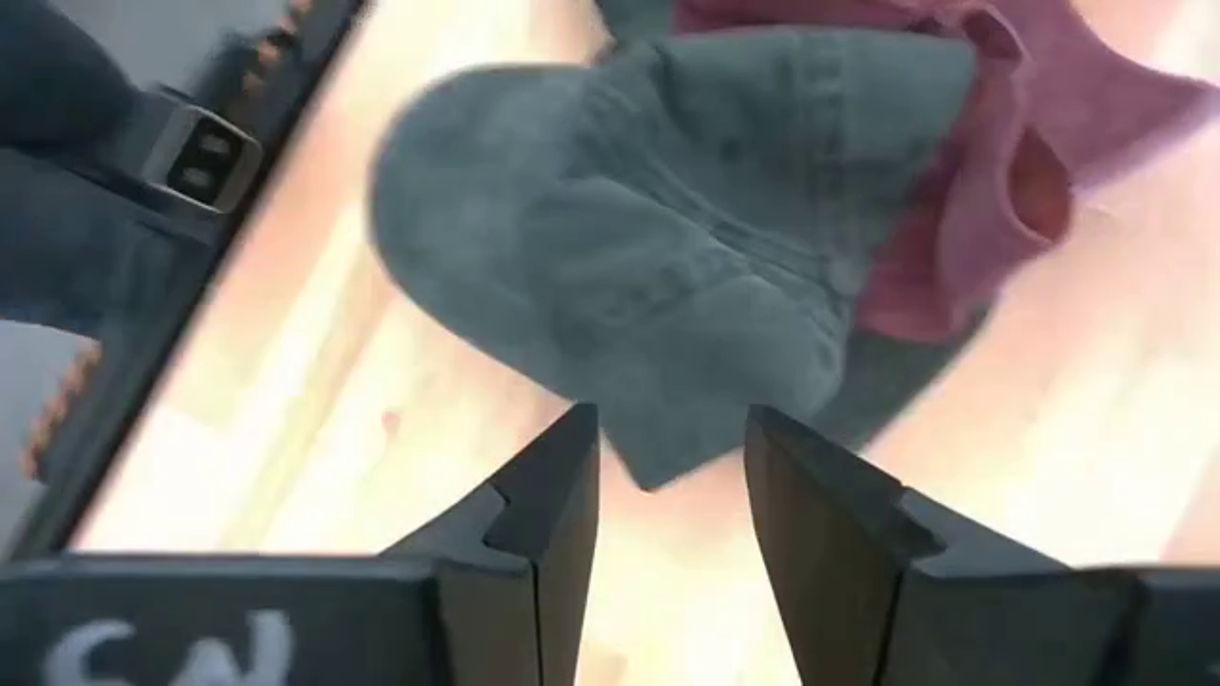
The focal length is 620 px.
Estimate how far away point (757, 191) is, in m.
0.232
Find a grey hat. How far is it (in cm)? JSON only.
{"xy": [637, 206], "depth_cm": 20.2}
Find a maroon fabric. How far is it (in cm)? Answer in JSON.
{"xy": [1074, 113], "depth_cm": 24.5}
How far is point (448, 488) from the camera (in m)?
0.305
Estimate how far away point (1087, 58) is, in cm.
24.5
